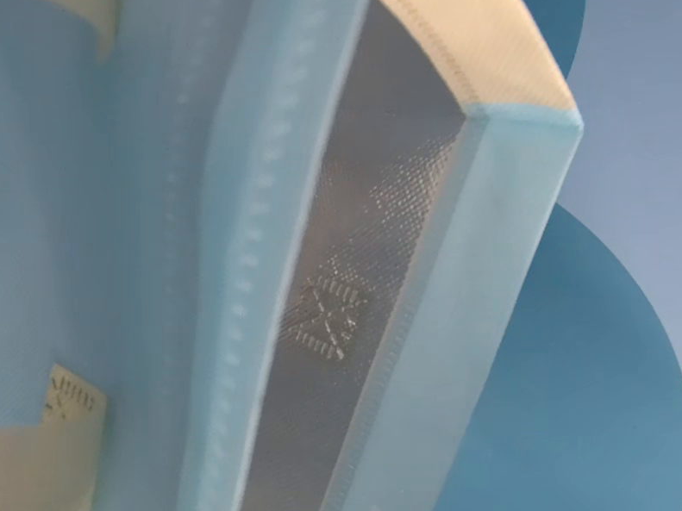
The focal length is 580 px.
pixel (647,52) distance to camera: 66.3 centimeters
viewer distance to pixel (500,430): 76.1 centimeters
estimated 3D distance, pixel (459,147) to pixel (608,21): 50.7 centimeters
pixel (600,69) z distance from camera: 68.0 centimeters
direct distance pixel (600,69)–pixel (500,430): 37.6 centimeters
